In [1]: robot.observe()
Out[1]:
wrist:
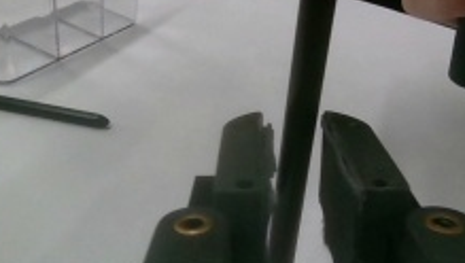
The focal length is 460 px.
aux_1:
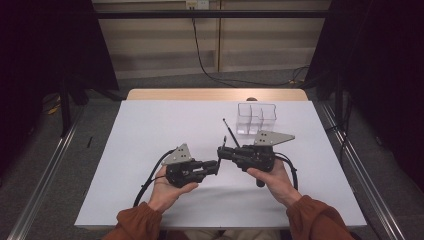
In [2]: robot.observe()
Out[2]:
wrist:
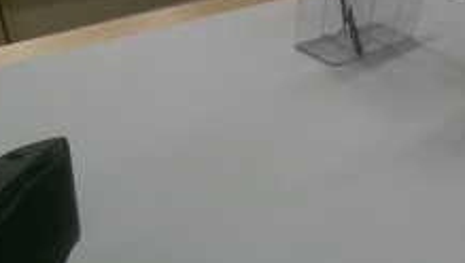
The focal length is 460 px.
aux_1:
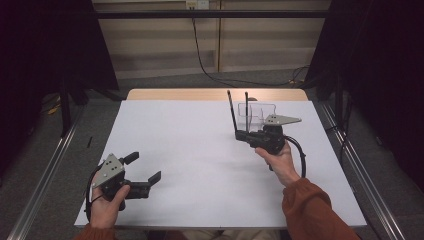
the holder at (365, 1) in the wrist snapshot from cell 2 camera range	0.403 m
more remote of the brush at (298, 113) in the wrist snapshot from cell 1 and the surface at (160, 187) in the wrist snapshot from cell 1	The surface at (160, 187) in the wrist snapshot from cell 1
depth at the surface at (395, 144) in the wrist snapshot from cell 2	0.323 m
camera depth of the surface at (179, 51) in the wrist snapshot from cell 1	0.341 m
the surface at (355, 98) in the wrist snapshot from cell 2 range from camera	0.377 m
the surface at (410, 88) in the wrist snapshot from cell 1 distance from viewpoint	0.357 m
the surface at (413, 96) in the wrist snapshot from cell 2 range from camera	0.383 m
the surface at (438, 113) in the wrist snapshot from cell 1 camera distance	0.333 m
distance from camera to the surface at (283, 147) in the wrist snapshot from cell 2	0.320 m
